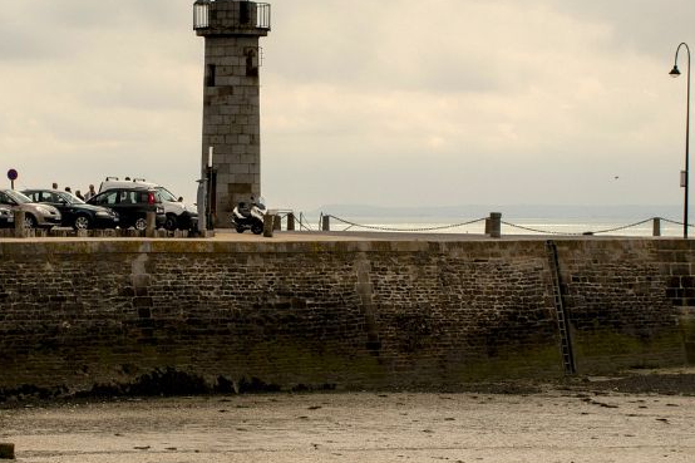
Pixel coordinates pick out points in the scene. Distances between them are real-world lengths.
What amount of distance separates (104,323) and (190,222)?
11370 millimetres

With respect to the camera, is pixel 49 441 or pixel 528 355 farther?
pixel 528 355

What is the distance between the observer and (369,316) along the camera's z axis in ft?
110

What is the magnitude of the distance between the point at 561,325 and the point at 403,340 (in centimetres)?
383

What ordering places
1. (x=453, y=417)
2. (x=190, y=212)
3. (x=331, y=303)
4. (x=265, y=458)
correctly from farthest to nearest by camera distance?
(x=190, y=212)
(x=331, y=303)
(x=453, y=417)
(x=265, y=458)

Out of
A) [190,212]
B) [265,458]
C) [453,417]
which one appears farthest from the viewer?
[190,212]

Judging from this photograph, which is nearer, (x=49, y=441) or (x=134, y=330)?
(x=49, y=441)

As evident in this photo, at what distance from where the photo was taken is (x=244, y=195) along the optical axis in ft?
146

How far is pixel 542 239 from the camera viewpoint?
37358mm

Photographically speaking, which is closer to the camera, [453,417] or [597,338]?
[453,417]

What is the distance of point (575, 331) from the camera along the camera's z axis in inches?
1390

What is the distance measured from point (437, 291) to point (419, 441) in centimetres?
942

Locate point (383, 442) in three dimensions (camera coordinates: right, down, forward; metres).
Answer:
(0.54, 3.20, 25.02)

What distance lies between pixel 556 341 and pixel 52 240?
1083cm

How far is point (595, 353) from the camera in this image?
3519 centimetres

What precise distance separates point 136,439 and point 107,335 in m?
6.87

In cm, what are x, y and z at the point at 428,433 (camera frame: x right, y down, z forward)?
(127, 319, 2608)

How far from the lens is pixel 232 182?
44.5 metres

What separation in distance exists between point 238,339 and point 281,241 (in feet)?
10.4

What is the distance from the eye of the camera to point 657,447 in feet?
81.6

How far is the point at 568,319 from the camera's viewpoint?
35.4 m

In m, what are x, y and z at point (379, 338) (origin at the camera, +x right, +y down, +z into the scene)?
(0.64, 2.15, 33.30)

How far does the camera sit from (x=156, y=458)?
2276 centimetres
